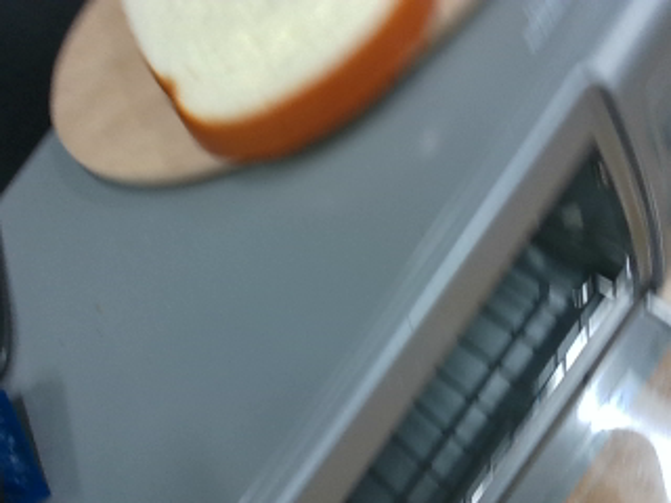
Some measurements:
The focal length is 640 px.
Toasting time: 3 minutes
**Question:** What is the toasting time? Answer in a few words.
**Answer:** 3 minutes

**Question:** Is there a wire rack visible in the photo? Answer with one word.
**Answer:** Yes

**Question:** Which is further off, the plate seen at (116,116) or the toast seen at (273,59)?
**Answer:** The plate.

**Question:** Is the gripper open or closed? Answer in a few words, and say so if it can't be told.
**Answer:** Can't tell from this view

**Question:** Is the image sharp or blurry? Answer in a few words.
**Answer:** Blurry

